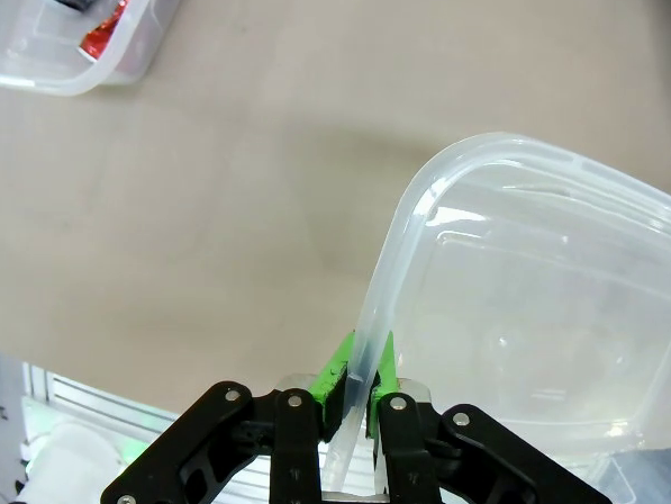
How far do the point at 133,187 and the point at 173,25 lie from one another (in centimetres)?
13.6

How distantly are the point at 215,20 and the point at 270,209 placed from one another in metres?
0.16

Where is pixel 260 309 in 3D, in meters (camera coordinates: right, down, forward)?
(-0.062, 0.047, 0.329)

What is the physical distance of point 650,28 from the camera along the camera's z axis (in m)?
0.30

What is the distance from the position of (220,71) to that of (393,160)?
0.15 meters

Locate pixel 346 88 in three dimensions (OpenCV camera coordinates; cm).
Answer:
(0.8, -12.6, 29.7)

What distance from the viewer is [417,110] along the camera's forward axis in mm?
304

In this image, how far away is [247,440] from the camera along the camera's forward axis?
101mm

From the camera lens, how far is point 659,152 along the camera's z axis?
32.6cm

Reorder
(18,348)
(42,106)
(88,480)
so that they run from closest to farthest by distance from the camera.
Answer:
1. (42,106)
2. (18,348)
3. (88,480)

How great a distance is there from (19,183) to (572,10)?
0.54m

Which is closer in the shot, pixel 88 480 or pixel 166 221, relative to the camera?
pixel 166 221

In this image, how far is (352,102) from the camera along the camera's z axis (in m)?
0.30

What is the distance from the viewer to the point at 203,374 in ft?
1.11

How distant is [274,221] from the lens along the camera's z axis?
31.5 cm

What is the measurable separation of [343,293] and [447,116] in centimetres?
16.7

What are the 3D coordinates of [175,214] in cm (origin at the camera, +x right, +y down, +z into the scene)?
(-12.7, -3.0, 30.7)

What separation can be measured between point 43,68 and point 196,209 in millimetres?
202

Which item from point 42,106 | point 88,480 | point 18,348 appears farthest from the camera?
point 88,480

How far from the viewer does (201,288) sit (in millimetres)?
322

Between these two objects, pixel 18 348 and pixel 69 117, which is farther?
pixel 18 348

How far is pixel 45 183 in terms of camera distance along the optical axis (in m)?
0.29
